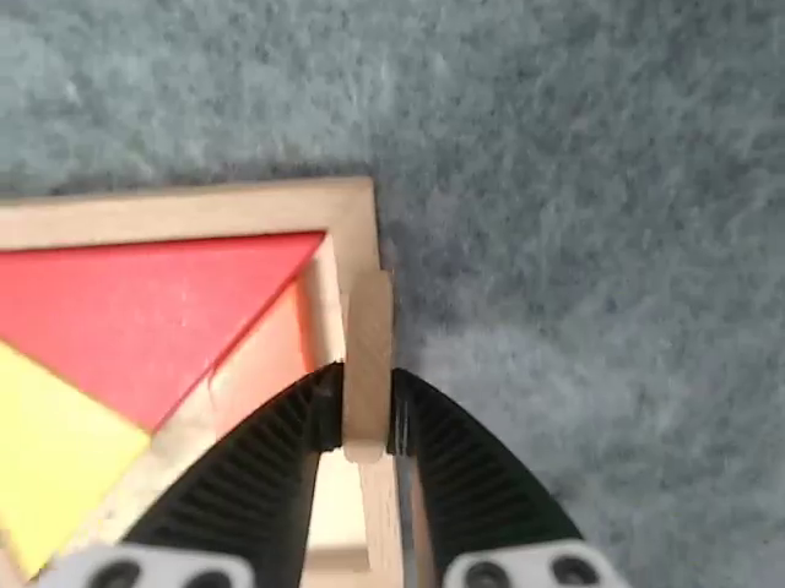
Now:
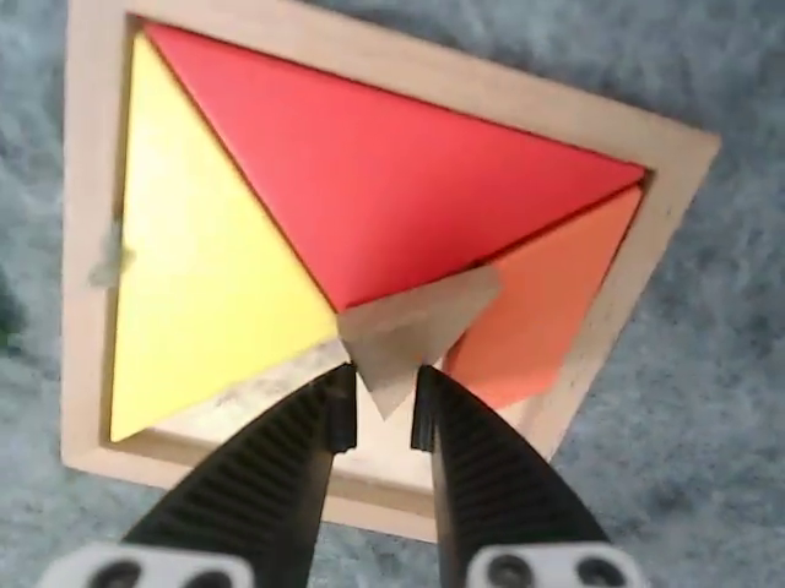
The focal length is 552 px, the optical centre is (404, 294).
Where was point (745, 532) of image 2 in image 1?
[651, 503]
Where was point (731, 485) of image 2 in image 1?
[606, 463]
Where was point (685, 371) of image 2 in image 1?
[493, 374]
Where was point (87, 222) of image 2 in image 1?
out of view
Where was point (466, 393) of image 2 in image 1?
on the gripper
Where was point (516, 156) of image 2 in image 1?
[213, 257]
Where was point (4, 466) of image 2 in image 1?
out of view
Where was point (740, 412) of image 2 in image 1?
[569, 393]
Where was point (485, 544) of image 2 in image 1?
on the gripper
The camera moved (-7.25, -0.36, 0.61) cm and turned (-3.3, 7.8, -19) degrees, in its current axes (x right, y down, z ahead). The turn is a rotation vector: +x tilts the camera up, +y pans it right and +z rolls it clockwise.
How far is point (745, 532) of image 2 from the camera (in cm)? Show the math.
In image 1: (651, 503)
Lens distortion: small
Corrected for the turn = (651, 503) rotated by (3.3, -7.8, 19) degrees = (493, 513)
Shift in x = 493 - 745 = -252 px
Pixels from centre = 493 - 404 = 89 px
Depth = (focal length * move right - pixels from centre * move ahead) / shift = (552 * (-7.25) - 89 * 0.61) / (-252) = (-4002 - 54.29) / (-252) = -4056.29 / (-252) = 16.1 cm
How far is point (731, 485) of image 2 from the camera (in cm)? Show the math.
In image 1: (606, 463)
Lens distortion: small
Corrected for the turn = (606, 463) rotated by (3.3, -7.8, 19) degrees = (466, 466)
Shift in x = 466 - 731 = -265 px
Pixels from centre = 466 - 404 = 62 px
Depth = (focal length * move right - pixels from centre * move ahead) / shift = (552 * (-7.25) - 62 * 0.61) / (-265) = (-4002 - 37.82) / (-265) = -4039.82 / (-265) = 15.2 cm
